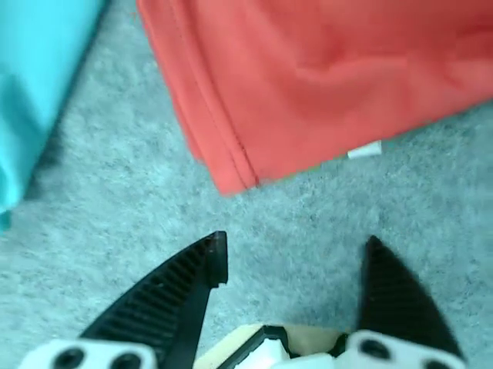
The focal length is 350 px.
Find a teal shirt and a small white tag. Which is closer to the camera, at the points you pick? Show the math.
Teal shirt: pixel (39, 92), depth ≈ 14.3 cm
Small white tag: pixel (364, 151), depth ≈ 16.6 cm
Depths: 14.3 < 16.6
Closer to the camera: teal shirt
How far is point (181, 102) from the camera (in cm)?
15.4
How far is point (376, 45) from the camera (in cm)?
14.3
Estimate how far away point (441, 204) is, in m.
0.179
